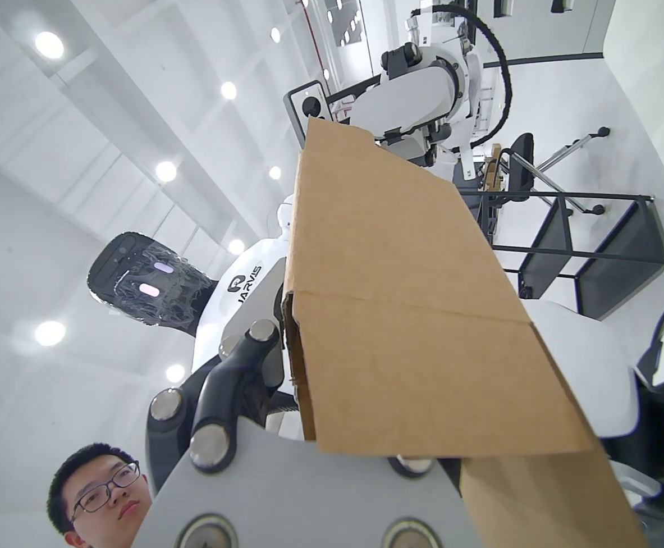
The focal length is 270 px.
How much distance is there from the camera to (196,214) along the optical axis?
13.880 ft

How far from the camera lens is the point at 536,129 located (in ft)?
8.198

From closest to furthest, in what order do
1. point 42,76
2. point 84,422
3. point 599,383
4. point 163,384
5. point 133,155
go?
point 599,383 → point 42,76 → point 84,422 → point 133,155 → point 163,384

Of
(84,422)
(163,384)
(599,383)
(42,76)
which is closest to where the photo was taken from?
(599,383)

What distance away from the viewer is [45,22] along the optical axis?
257.3cm

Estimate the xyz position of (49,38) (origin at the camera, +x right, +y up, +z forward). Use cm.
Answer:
(-333.8, 278.9, 256.9)

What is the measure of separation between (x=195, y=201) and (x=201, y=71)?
6.977 ft

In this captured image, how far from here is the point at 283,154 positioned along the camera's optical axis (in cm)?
563.5

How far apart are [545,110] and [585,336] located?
9.938ft

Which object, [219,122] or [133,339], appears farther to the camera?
[219,122]

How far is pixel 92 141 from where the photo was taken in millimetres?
3025

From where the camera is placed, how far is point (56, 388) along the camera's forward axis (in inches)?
113.44

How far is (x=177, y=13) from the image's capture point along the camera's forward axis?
3.633 m

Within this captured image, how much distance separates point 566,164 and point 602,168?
423 millimetres

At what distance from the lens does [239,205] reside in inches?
178.77

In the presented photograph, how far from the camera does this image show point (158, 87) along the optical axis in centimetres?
348.6

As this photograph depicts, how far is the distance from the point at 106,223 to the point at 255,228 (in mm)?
2189

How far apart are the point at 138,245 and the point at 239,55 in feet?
19.451

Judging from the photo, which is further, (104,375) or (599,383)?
(104,375)

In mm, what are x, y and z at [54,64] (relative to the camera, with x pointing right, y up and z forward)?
(-3310, 2494, 2670)

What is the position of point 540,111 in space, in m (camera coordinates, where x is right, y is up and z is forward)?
(1.963, 1.521, 2.433)

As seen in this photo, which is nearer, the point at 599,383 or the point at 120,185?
the point at 599,383

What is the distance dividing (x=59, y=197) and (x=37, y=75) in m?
1.394
